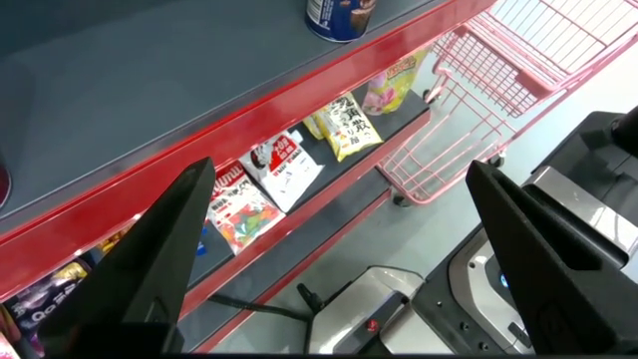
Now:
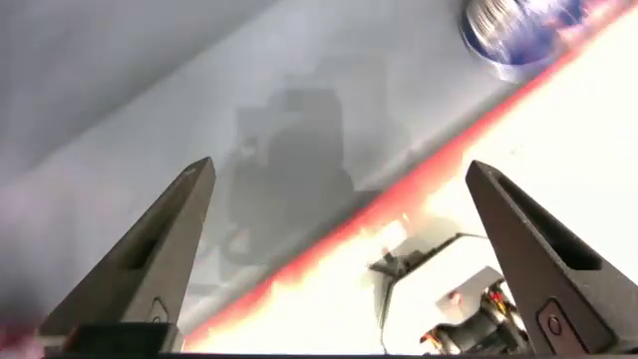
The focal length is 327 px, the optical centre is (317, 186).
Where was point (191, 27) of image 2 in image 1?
out of view
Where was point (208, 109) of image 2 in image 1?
[155, 37]
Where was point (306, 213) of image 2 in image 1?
[225, 95]
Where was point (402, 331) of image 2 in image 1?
out of view
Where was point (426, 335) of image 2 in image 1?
out of view
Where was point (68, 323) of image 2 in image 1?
on the gripper
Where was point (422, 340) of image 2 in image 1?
out of view
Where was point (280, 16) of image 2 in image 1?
out of view
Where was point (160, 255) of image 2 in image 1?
on the gripper
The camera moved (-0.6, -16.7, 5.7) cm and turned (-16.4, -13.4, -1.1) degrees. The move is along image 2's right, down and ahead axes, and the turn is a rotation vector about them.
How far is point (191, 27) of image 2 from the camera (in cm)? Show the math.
Match in image 1: out of view, so can't triangulate
Depth by eye ≈ 22.0 cm
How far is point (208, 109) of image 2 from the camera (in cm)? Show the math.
Match in image 1: (155, 37)
Lens distortion: small
Without the rotation = (155, 37) rotated by (16.4, 13.4, 1.1) degrees = (225, -78)
Disparity in y = -78 - 109 = -187 px
Pixels from centre = -78 - 186 = -264 px
Depth = (focal length · move down - pixels from centre · move ahead) / disparity = (327 · (-16.7) - (-264) · 5.7) / (-187) = (-5460.9 - (-1504.8)) / (-187) = -3956.1 / (-187) = 21.2 cm
